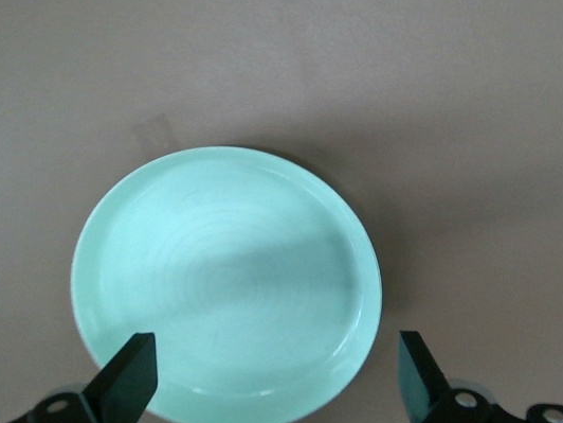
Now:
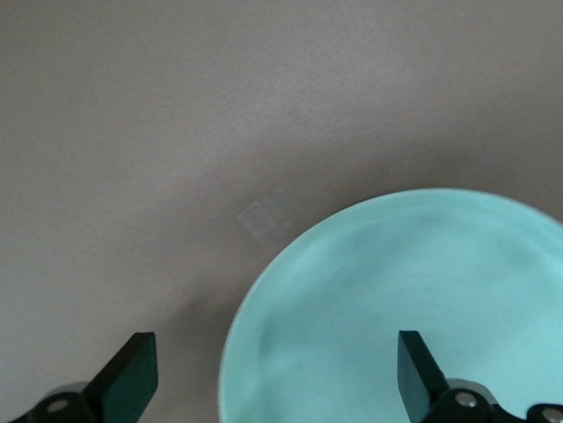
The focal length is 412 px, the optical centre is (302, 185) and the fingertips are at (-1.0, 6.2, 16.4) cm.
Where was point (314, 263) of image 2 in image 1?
[177, 180]
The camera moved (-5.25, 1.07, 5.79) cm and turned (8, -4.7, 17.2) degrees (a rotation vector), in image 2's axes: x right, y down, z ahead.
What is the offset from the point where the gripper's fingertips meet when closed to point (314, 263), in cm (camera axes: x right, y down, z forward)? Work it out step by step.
In image 1: (177, 180)
Lens distortion: small
With the camera's turn undone = (177, 180) rotated by (-8, 4.7, -17.2) degrees = (224, 269)
Disparity in x = 224 - 314 = -90 px
Pixels from centre = 224 - 302 = -78 px
Depth = (focal length × move right - pixels from centre × move ahead) / disparity = (412 × (-5.25) - (-78) × 5.79) / (-90) = (-2163 - (-451.62)) / (-90) = -1711.38 / (-90) = 19.0 cm
Right of the camera = (x - centre x) × depth / focal length = (314 - 302) × 19.0 / 412 = 0.6 cm
Down from the camera = (y - centre y) × depth / focal length = (263 - 185) × 19.0 / 412 = 3.6 cm
Offset = (right, down, depth) - fingertips = (0.6, 3.6, 19.0) - (-1.0, 6.2, 16.4) = (1.6, -2.6, 2.6) cm
If I closed now, would that point be between the fingertips? no
